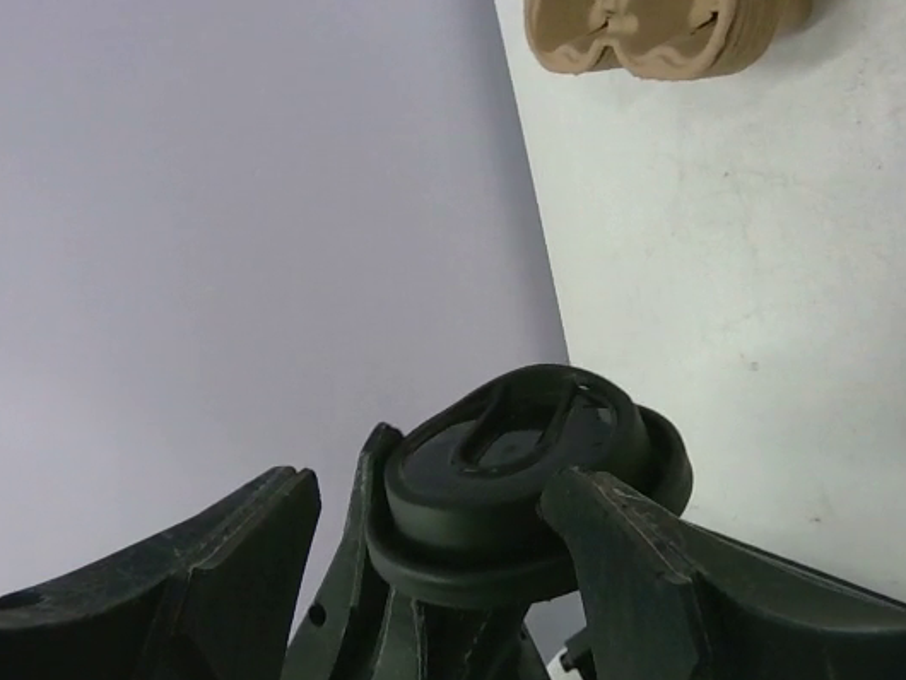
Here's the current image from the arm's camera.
Lateral shift needed to align the end effector with the brown pulp cup carrier? No need to be exact. Spell it out.
Answer: Thirteen centimetres right
Quick check: fingertips to the brown pulp cup carrier, along the approach axis, how far? No need to be exact. Spell it out.
Answer: Thirty-three centimetres
